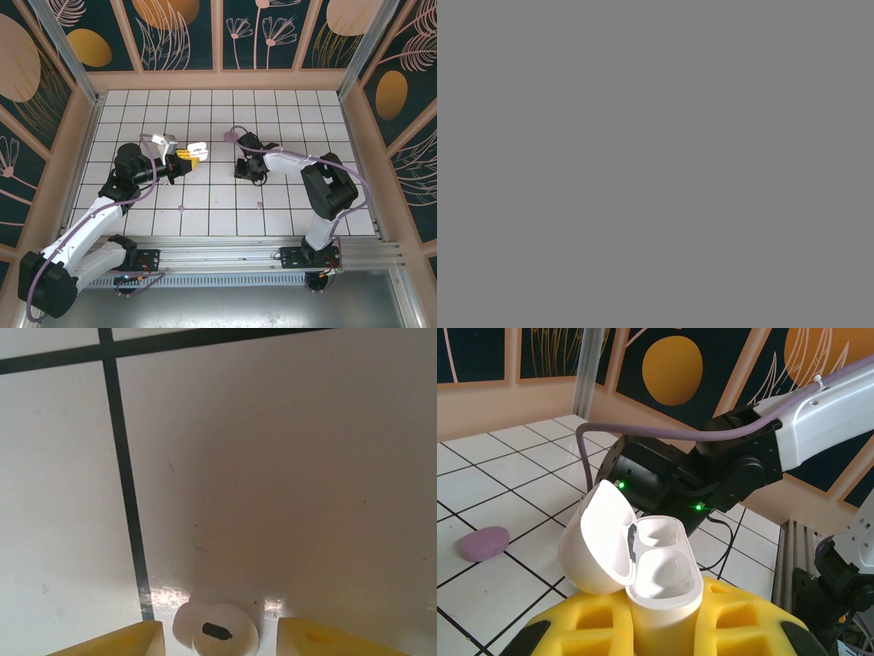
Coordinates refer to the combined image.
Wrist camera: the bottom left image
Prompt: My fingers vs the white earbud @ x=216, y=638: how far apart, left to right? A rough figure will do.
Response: 1 mm to the left

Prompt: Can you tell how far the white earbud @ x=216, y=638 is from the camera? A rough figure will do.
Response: 94 mm

